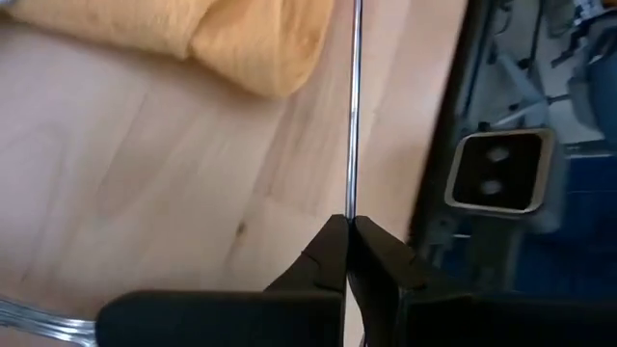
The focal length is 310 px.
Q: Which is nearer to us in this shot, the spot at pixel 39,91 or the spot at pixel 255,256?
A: The spot at pixel 39,91 is closer to the camera.
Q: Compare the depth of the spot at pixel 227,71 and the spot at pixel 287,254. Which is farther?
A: Probably the spot at pixel 287,254.
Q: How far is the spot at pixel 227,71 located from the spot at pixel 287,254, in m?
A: I get 0.076 meters.
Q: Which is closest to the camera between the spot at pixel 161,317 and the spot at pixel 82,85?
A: It's the spot at pixel 161,317.
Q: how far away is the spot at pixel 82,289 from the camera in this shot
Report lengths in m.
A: The spot at pixel 82,289 sits about 0.094 meters away.
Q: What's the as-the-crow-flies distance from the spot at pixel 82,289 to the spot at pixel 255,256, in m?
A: It comes to 0.057 meters.
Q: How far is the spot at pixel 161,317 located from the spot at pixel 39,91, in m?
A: Straight line: 0.092 meters.
